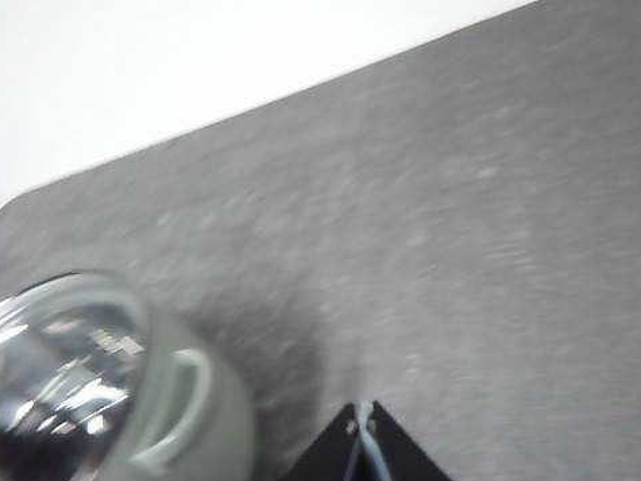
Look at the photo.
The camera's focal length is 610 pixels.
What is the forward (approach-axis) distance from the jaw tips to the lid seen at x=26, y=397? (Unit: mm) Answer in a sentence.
The approach depth from the fingertips to the lid seen at x=26, y=397 is about 300 mm.
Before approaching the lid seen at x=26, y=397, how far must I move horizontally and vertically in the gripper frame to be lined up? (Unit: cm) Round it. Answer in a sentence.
In the gripper's own frame, pointing the fingers straight at the lid seen at x=26, y=397 calls for a shift of 26 cm left and 17 cm down.
